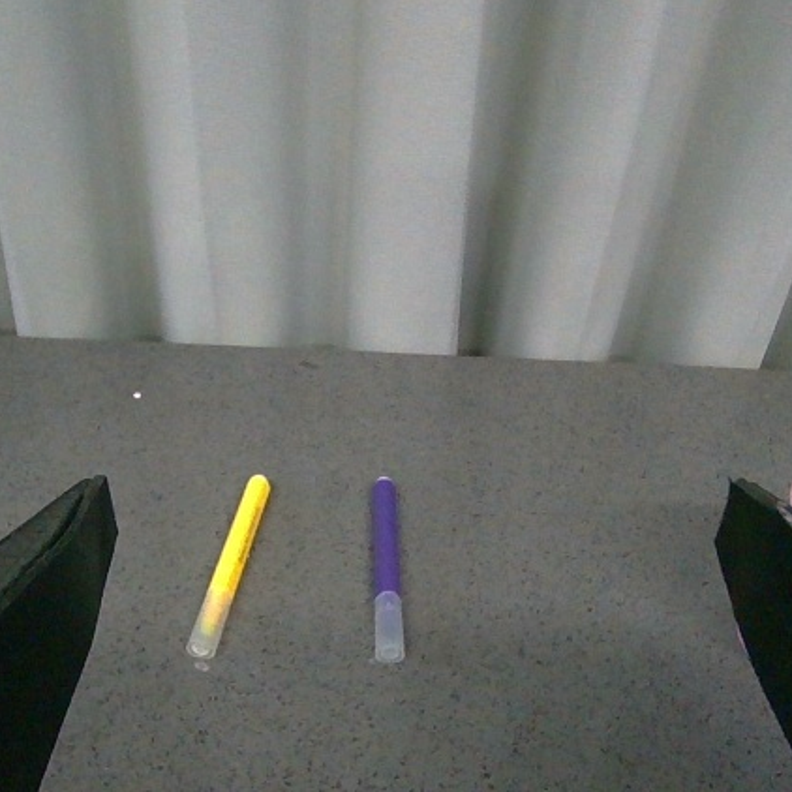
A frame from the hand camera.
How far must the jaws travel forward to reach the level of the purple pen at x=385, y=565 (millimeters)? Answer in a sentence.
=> The axial distance from the jaws to the purple pen at x=385, y=565 is 240mm.
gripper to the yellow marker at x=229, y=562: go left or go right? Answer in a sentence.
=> In this image, the yellow marker at x=229, y=562 sits on the gripper's left.
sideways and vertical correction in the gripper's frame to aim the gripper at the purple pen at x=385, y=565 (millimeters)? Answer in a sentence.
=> The alignment correction needed for the purple pen at x=385, y=565 in gripper coordinates is 18mm right and 258mm down.
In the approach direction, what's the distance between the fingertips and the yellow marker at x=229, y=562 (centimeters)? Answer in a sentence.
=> Ignoring sideways offset, the yellow marker at x=229, y=562 is ahead of the fingertips along the approach axis by 23.9cm.
